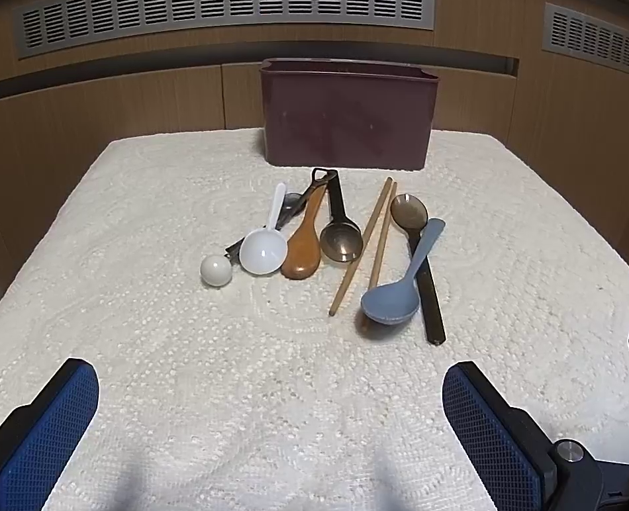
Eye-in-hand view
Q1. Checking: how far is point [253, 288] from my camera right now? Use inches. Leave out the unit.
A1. 11

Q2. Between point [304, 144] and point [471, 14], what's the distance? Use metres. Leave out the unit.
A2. 0.32

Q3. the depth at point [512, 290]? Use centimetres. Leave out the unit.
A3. 28

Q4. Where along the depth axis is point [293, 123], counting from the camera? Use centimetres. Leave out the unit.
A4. 41

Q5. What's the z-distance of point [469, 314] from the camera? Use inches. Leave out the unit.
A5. 10

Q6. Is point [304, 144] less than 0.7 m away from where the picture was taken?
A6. yep

